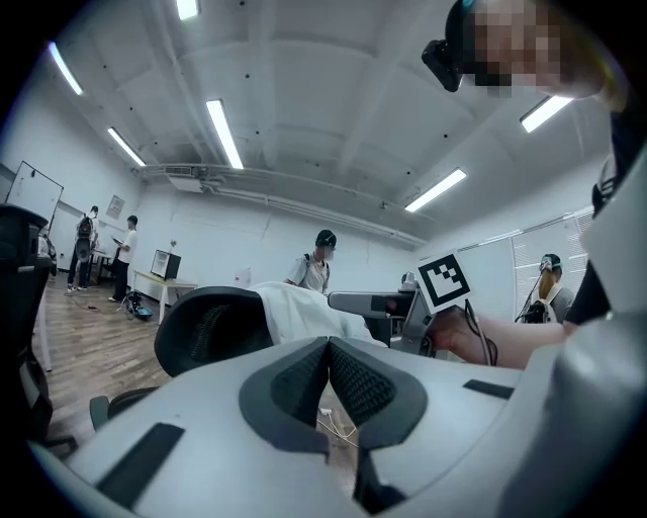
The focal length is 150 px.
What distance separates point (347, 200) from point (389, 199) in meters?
1.162

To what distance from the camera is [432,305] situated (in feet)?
0.544

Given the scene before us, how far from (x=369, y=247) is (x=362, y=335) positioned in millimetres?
2241

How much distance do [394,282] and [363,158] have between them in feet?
10.268

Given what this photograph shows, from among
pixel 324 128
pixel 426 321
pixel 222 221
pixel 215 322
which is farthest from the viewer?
pixel 222 221

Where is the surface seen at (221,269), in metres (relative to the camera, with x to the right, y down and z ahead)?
(-2.381, 0.211, 3.142)

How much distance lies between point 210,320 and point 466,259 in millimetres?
3797

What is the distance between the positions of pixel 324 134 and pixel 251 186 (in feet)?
7.341

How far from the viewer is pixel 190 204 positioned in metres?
3.197

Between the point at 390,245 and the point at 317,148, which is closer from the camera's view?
the point at 317,148

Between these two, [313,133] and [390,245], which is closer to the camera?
[313,133]

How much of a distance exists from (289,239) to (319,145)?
85.95 inches

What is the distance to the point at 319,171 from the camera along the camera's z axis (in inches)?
134.12

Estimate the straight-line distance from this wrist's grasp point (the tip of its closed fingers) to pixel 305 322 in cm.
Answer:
14.2

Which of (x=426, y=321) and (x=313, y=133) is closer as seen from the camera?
(x=426, y=321)

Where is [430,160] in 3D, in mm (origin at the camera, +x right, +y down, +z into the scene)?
(2078, -1983, 2343)

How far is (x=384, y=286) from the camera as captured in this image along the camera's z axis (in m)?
3.795

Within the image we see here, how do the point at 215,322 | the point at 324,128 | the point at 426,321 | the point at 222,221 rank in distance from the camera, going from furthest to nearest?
1. the point at 222,221
2. the point at 324,128
3. the point at 215,322
4. the point at 426,321

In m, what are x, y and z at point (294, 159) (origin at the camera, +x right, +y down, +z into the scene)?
(-0.697, -2.340, 3.116)

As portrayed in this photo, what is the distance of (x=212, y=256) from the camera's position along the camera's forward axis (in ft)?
10.319

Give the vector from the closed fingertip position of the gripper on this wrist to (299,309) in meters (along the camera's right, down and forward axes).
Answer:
(-0.049, 0.027, 0.132)

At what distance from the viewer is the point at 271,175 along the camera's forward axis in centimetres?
340.6

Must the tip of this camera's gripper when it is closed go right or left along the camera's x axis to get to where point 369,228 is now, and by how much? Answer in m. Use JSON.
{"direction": "right", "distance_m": 1.027}

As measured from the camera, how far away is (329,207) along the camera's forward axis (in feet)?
12.487

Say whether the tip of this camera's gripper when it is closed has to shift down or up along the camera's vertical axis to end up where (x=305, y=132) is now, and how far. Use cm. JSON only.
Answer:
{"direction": "up", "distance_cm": 252.2}

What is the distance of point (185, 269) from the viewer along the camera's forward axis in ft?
9.624

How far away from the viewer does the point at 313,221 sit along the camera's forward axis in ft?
12.387
